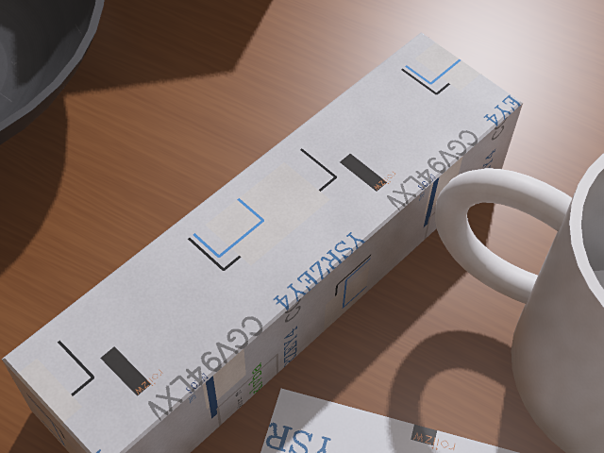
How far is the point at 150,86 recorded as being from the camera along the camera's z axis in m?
0.377

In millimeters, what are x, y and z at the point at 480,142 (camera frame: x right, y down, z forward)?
(59, -28, 318)

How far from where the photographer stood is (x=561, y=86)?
0.380 meters

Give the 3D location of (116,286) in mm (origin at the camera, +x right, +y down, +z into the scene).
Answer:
(-54, 18, 284)

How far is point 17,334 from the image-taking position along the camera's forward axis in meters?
0.318

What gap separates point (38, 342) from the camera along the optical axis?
274 millimetres

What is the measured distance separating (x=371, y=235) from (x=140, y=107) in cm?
12.3

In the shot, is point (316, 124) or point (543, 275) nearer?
point (543, 275)

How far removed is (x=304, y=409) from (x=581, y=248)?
0.344 ft

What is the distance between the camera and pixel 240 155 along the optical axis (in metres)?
0.360

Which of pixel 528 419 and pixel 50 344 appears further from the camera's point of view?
pixel 528 419

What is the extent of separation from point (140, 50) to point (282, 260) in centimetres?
14.0

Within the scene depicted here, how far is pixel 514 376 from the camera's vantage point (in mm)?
312

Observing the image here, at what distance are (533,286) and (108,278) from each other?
0.429ft

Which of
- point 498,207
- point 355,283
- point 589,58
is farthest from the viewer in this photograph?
point 589,58

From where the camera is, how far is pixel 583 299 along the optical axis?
0.247m

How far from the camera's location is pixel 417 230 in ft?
1.073

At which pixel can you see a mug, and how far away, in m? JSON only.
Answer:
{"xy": [553, 302], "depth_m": 0.267}
